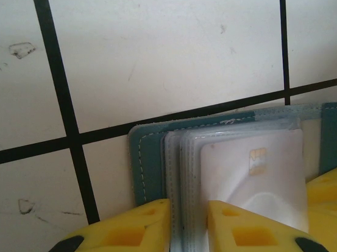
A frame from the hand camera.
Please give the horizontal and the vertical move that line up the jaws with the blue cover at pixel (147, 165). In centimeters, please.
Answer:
left by 1.6 centimeters; up by 1.8 centimeters
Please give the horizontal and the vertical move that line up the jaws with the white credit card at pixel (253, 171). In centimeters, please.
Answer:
right by 2.7 centimeters; up by 1.0 centimeters
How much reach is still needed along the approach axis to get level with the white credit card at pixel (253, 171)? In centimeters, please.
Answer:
1.2 centimeters
